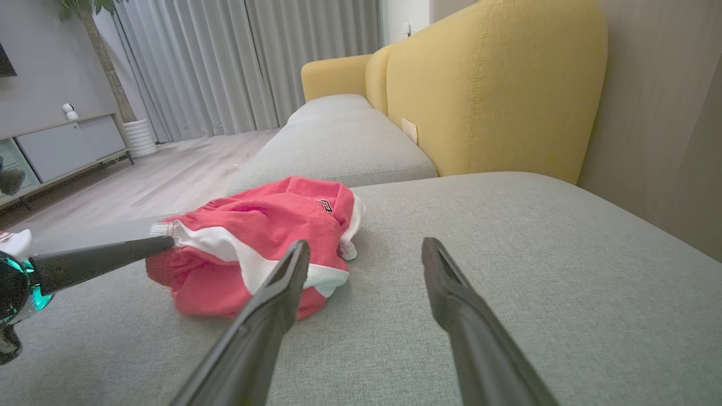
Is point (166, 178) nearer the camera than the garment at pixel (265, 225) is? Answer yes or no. no
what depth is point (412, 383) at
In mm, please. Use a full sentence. Measured from the camera, point (412, 383) is 186 mm away.
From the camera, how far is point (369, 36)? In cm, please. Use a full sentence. Point (369, 36) lies at roughly 333.3 cm from the camera.
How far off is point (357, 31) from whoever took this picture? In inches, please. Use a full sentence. Relative to the camera, point (357, 31) sits at a depth of 130.0 in.
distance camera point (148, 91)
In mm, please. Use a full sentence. In camera coordinates, point (148, 91) has a depth of 3372 mm.
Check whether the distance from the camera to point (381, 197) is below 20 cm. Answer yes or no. no
